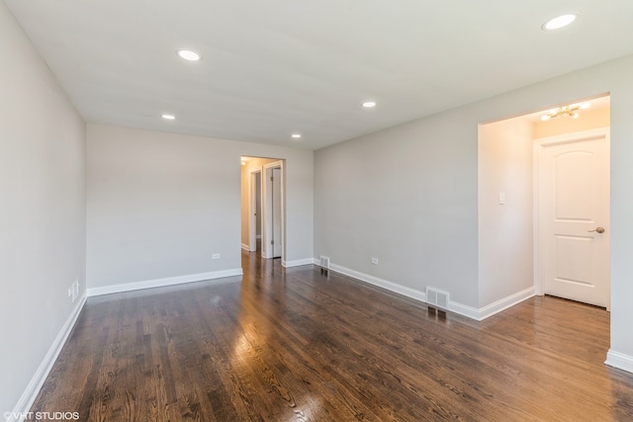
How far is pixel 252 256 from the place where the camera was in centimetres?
696

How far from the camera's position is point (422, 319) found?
318cm

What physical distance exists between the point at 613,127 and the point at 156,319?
4641 mm

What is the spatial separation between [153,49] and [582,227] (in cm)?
499

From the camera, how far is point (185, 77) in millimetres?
2500

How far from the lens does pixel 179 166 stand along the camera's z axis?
15.0 feet

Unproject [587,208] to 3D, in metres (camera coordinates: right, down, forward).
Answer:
(3.39, -0.04, 3.57)

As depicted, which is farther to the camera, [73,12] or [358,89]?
[358,89]

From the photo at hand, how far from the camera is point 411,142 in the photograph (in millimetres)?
3877

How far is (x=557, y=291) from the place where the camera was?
387 centimetres

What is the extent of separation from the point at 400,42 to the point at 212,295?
3.72 meters

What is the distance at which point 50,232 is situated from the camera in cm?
237

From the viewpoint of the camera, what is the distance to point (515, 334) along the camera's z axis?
9.29ft

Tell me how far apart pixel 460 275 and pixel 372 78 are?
2.40m

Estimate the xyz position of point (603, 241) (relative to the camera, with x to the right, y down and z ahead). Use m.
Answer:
(3.48, 0.37, 3.46)

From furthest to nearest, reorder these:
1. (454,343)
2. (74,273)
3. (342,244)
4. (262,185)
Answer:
(262,185) > (342,244) > (74,273) > (454,343)

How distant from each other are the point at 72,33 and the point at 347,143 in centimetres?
388

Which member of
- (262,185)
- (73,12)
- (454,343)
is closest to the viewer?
(73,12)

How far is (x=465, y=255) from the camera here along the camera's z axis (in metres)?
3.28

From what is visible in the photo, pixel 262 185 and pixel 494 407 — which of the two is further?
pixel 262 185

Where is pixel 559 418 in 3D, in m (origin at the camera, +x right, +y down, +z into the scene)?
(1.46, 1.25, 1.72)

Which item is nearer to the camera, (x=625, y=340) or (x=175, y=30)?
(x=175, y=30)

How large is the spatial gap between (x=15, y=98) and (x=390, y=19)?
229cm
